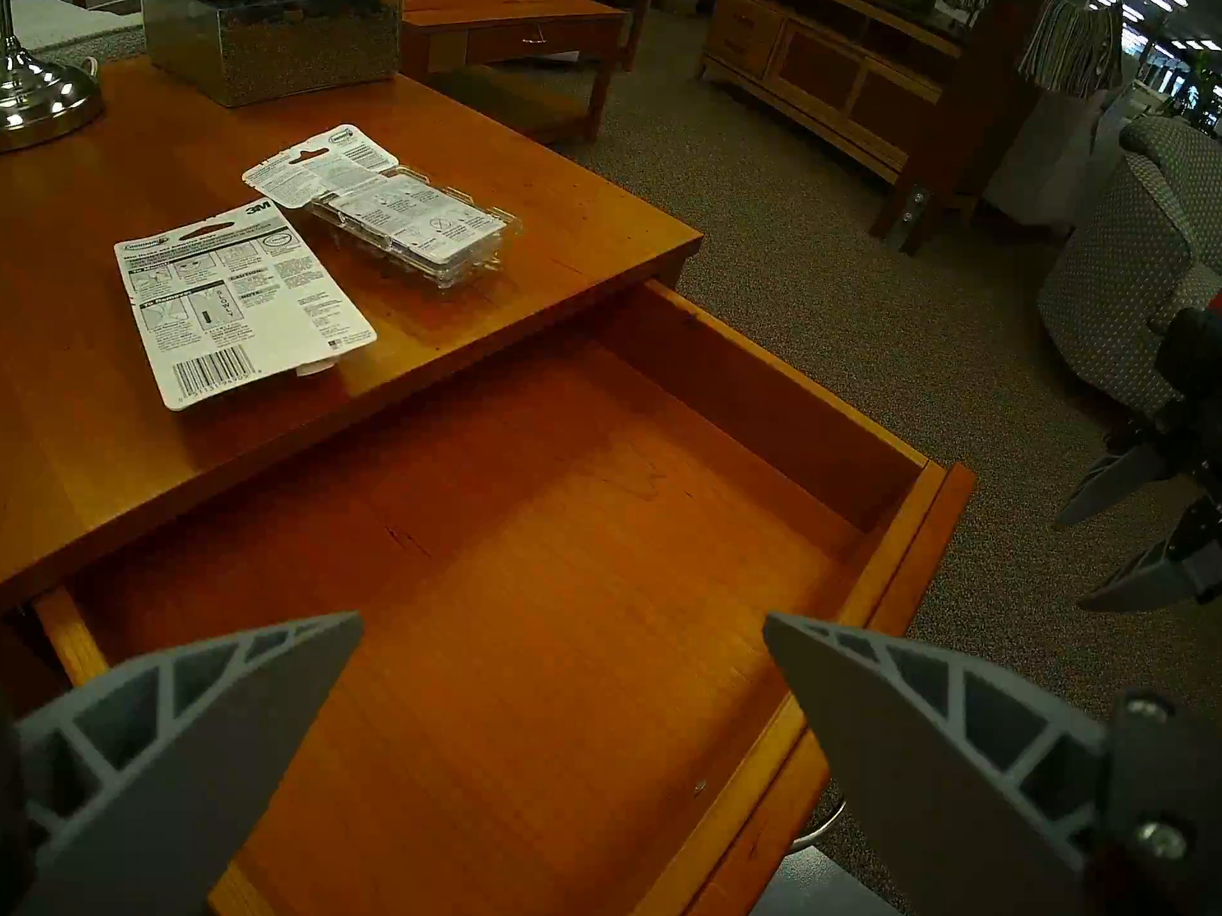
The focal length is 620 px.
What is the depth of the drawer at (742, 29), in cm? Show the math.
Real span: about 32.4 cm
Edges: (730, 64), (753, 0)
Span in pixels = sqrt((753 - 730)^2 + (64 - 0)^2) = 68 px
Depth = focal length * real span / span in pixels = 620 * 32.4 / 68 = 295.4 cm
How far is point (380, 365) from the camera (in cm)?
32.6
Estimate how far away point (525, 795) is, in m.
0.292
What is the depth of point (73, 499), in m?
0.235
